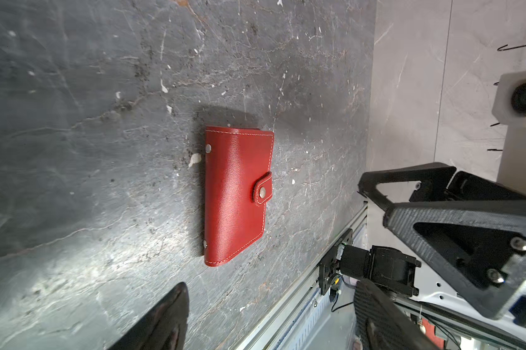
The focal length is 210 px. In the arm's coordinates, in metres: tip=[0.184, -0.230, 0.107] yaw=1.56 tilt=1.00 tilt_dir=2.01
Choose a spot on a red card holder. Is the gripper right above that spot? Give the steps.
Red card holder: at (238, 182)
Going straight down, the gripper lands at: (161, 244)
Gap right in the picture ≈ 0.052 m
Gap up in the picture ≈ 0.040 m
Picture right, in the arm's axes = (cos(yaw), sin(yaw)) = (cos(1.56), sin(1.56)) = (0.011, 1.000)
Picture up, in the arm's axes = (-sin(yaw), cos(yaw)) = (-1.000, 0.011)
Move = gap right × picture right + gap up × picture up = 0.052 × (0.011, 1.000) + 0.040 × (-1.000, 0.011) = (-0.039, 0.052) m
New position = tip + move = (0.184, -0.230) + (-0.039, 0.052) = (0.145, -0.178) m
Length of the move = √((-0.039)² + 0.052²) = 0.065 m
Lined up (within 0.02 m)? 0.065 ≥ 0.02, so no
